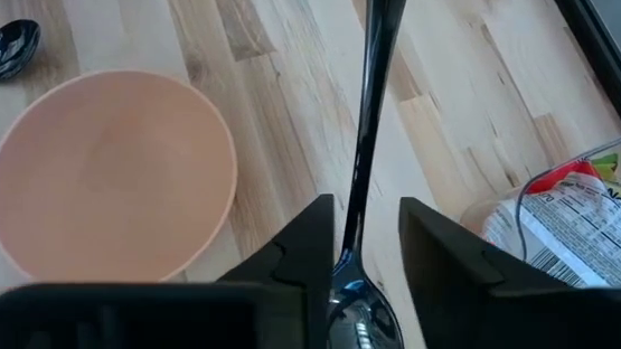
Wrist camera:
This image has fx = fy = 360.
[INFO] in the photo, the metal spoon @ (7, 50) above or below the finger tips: above
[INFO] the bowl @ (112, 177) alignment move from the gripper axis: 18.5 cm left; 6.5 cm down
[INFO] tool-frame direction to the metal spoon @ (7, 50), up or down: up
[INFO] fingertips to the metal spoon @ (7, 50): 35.1 cm
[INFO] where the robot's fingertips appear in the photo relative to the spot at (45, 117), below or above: below
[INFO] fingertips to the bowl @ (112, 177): 25.5 cm
